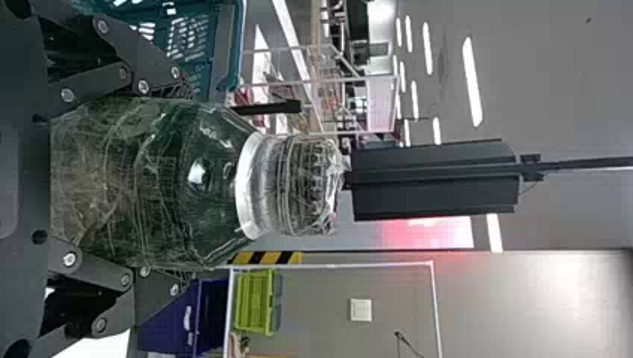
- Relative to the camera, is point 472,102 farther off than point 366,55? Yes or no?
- no
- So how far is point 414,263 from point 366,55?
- 9.25 m
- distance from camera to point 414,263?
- 1.84 m
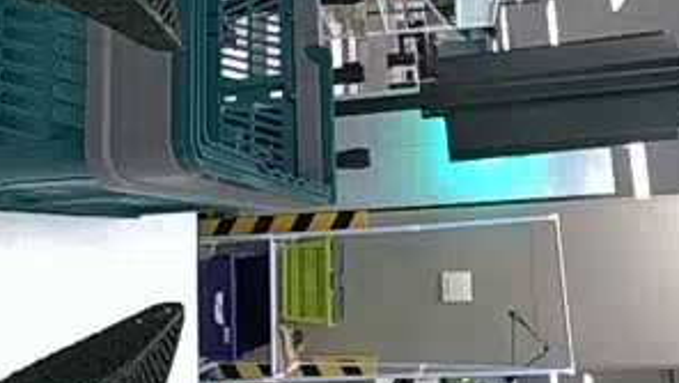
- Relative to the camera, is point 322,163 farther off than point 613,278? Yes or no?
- no
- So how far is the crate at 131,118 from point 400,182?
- 2.04 m
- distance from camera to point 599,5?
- 4.30 m
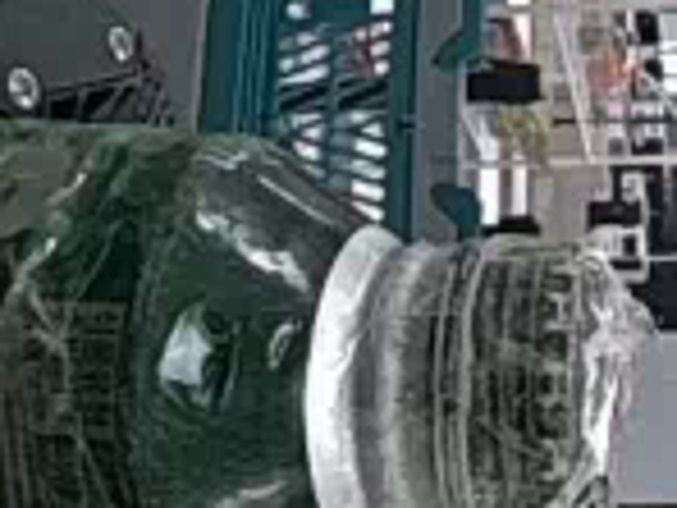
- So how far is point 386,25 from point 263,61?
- 0.08 m
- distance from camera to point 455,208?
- 0.59 m
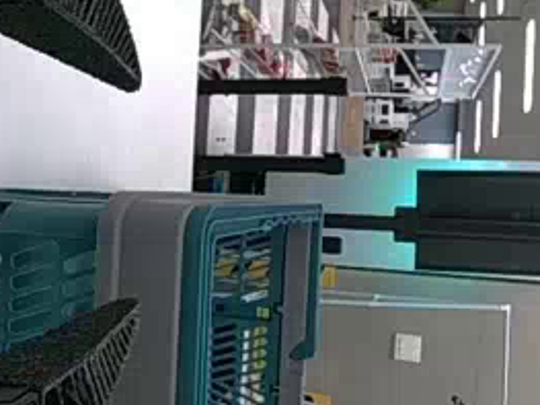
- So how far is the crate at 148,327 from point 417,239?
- 1.27 m
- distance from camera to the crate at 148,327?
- 0.23 m
